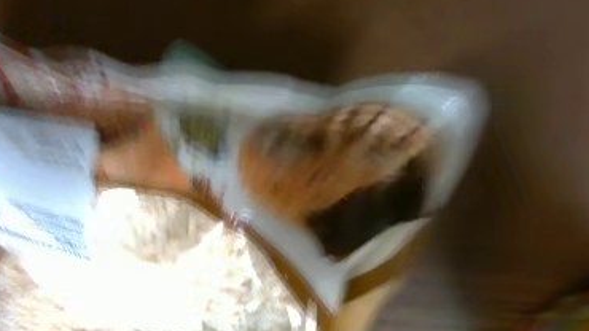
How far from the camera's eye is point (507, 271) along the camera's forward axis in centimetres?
17.3

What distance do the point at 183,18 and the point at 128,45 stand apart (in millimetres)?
20

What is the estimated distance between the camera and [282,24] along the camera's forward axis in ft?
0.522

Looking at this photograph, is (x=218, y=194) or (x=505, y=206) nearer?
(x=218, y=194)

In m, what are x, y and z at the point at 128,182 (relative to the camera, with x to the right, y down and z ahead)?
(-0.041, 0.004, 0.126)

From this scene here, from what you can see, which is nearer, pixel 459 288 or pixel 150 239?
pixel 150 239

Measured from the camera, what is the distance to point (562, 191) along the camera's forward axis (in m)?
0.166

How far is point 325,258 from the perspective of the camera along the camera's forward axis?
0.126 meters

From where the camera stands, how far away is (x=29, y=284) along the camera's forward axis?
0.160m

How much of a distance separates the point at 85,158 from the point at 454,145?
10.8cm

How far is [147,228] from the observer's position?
13.0cm

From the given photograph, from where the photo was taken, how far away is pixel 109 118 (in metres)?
0.124

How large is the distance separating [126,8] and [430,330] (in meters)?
0.146

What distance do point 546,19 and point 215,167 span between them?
0.355 feet

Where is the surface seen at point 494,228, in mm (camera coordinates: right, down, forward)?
(66, 21, 170)

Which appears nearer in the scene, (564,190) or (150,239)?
(150,239)

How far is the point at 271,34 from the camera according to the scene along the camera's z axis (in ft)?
0.524

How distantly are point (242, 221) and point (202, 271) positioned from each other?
2.0 cm

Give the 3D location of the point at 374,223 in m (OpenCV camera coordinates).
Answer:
(0.020, 0.014, 0.127)

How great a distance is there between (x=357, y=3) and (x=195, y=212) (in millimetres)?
80

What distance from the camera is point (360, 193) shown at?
12.5 cm
